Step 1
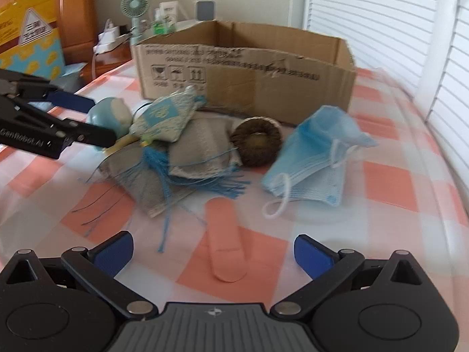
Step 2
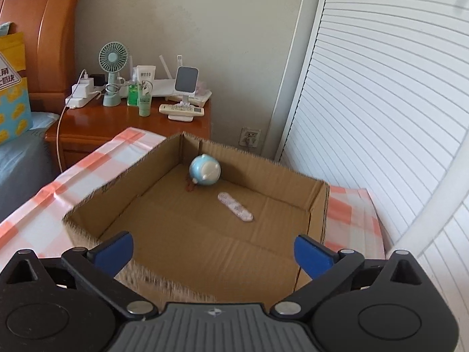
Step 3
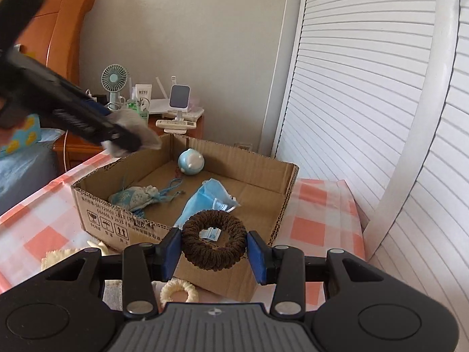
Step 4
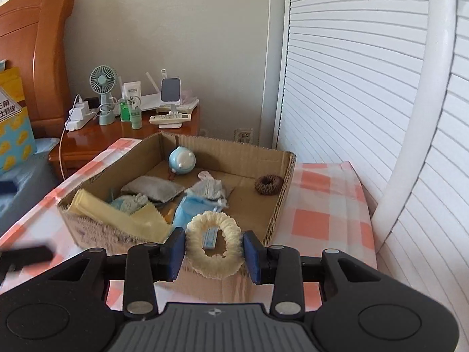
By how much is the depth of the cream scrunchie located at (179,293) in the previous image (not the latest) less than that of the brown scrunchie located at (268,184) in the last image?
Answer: 149 mm
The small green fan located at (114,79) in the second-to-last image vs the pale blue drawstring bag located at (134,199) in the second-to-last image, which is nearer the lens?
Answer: The pale blue drawstring bag
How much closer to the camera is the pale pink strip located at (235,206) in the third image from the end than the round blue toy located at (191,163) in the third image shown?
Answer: 66 mm
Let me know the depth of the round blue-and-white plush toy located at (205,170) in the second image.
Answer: 365 mm
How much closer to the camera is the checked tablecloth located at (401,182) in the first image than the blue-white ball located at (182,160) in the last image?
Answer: 217 mm
